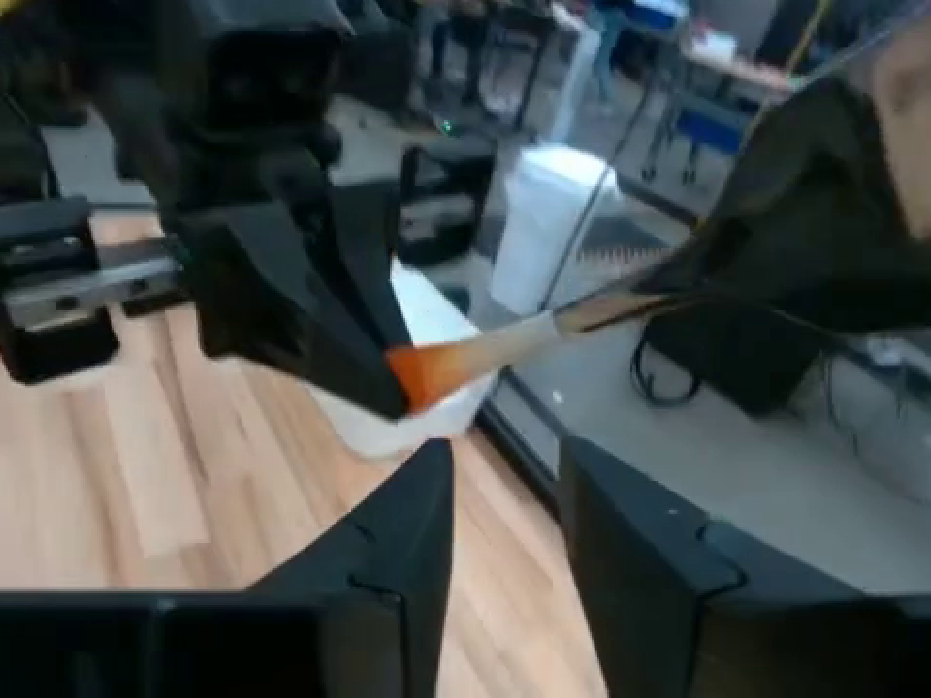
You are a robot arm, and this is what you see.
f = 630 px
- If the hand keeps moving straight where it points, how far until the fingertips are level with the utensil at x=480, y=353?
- About 0.055 metres.
